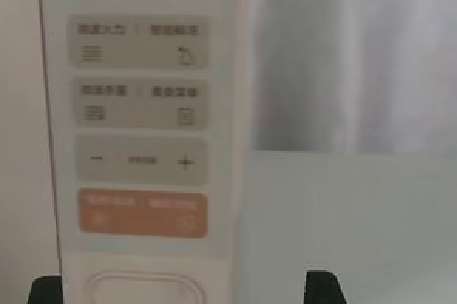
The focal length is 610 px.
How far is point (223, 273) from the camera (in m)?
0.286
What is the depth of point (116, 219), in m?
0.281
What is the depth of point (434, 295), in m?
0.358
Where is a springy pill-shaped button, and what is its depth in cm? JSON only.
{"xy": [145, 297], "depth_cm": 29.5}
